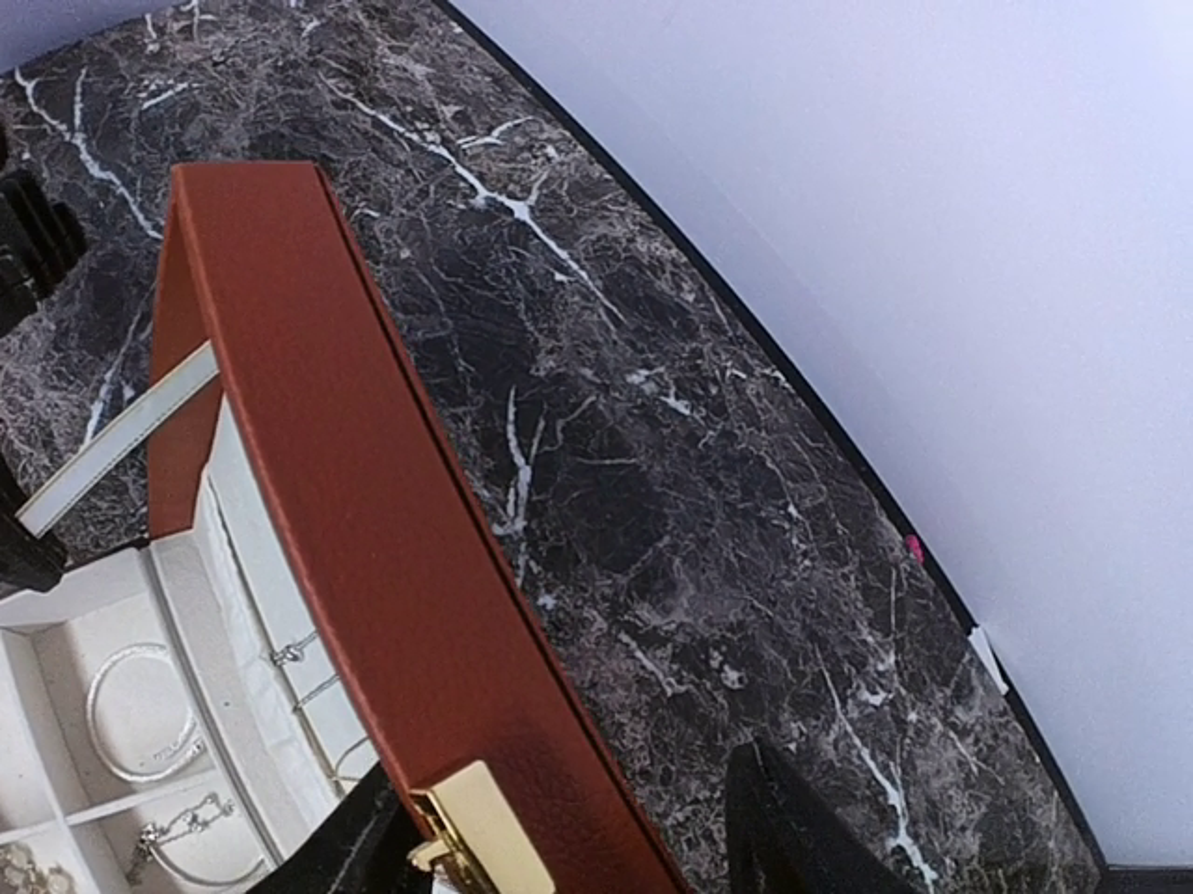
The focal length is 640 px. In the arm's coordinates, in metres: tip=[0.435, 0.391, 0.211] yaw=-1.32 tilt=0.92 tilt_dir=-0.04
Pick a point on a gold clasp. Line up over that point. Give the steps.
Gold clasp: at (481, 848)
Going straight down, the gripper lands at: (581, 772)
Gap right in the image ≈ -0.021 m
Gap up in the image ≈ -0.007 m
Image right, in the arm's axes = (cos(yaw), sin(yaw)) = (cos(-1.32), sin(-1.32)) = (0.248, -0.969)
Image up, in the arm's axes = (-sin(yaw), cos(yaw)) = (0.969, 0.248)
Move = gap right × image right + gap up × image up = -0.021 × (0.248, -0.969) + (-0.007) × (0.969, 0.248) = (-0.012, 0.019) m
Goal = tip + move = (0.435, 0.391) + (-0.012, 0.019) = (0.423, 0.410) m
Length of the move = √((-0.012)² + 0.019²) = 0.022 m
Lined up before moving (within 0.02 m)? 0.022 ≥ 0.02, so no
